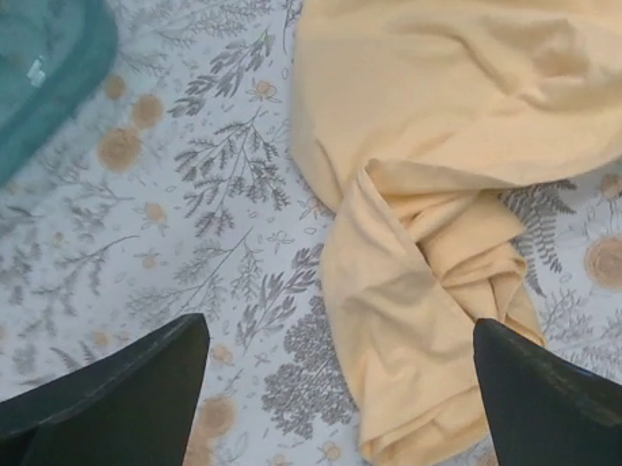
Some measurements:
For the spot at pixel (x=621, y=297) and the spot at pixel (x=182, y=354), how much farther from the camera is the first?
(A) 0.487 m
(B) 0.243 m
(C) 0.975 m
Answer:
B
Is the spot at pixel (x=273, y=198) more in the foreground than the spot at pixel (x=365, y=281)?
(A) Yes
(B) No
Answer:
B
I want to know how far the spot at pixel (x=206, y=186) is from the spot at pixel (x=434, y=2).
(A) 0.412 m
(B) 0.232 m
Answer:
B
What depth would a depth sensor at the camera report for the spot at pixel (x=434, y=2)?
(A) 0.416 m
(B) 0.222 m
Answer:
A
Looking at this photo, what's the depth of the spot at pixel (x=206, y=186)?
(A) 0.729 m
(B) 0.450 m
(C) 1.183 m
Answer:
B
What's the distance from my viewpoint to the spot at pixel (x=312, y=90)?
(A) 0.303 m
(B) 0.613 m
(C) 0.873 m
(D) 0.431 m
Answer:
D
